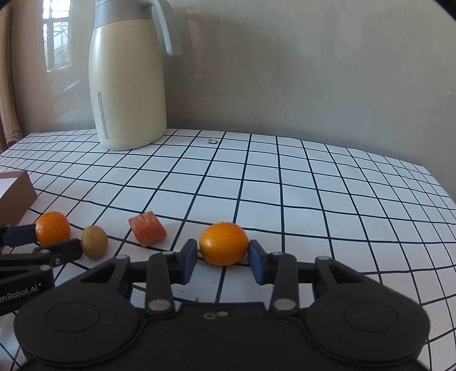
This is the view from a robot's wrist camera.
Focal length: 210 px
check: width of the tangerine @ (224, 242) < 2 centimeters? Nope.
Which is nearer to us in this shot, the cream thermos jug @ (125, 68) or the tangerine @ (224, 242)? The tangerine.
